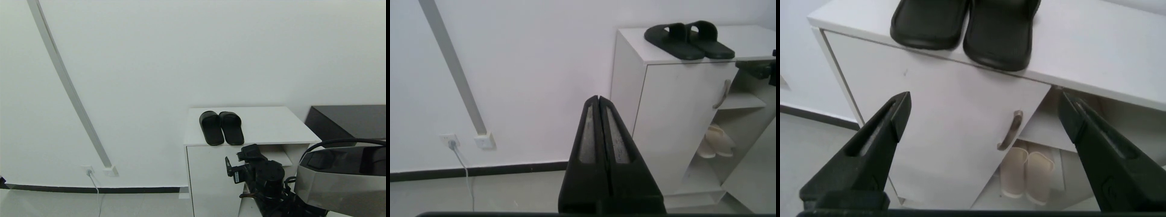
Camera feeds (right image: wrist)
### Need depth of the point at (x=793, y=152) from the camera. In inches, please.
33.6

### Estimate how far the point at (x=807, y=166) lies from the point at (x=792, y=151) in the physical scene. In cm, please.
9.8

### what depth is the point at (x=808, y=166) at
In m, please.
0.838

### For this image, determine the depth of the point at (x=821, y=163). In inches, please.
33.0

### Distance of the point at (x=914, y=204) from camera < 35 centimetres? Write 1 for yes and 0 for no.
0

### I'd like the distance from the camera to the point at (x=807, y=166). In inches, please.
33.0

